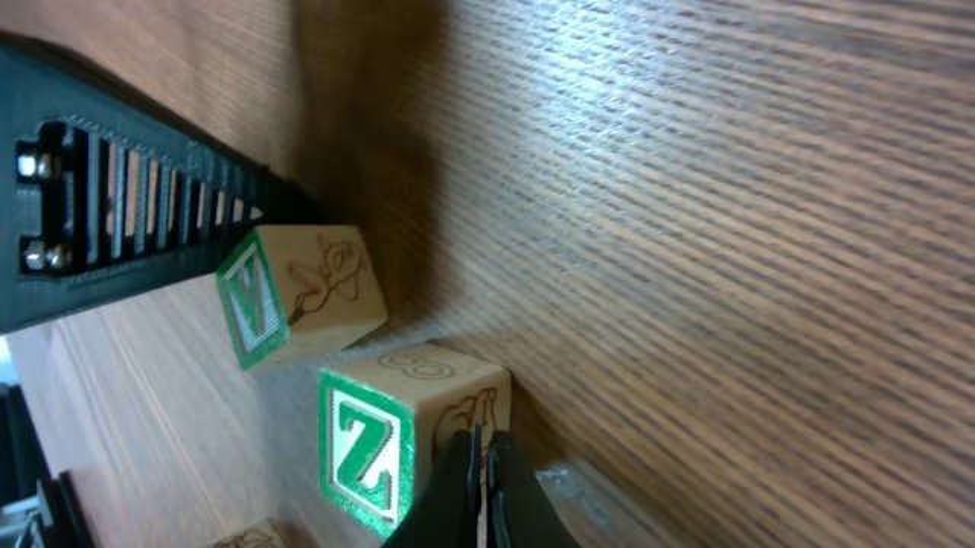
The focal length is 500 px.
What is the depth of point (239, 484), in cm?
20.2
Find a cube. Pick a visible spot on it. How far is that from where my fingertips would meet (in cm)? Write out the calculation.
Where the fingertips would meet: at (481, 453), depth ≈ 9.5 cm
Cube: at (415, 395), depth ≈ 9.5 cm
Forward = object depth − fingertip depth = 9.5 − 9.5 = 0.0 cm
Right of the fingertips ≈ -1.3 cm
Down from the fingertips ≈ -1.1 cm
Distance = √(forward² + right² + down²) = √(0.0² + (-1.3)² + (-1.1)²) = 1.7 cm
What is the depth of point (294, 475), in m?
0.173
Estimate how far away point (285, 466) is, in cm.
17.7
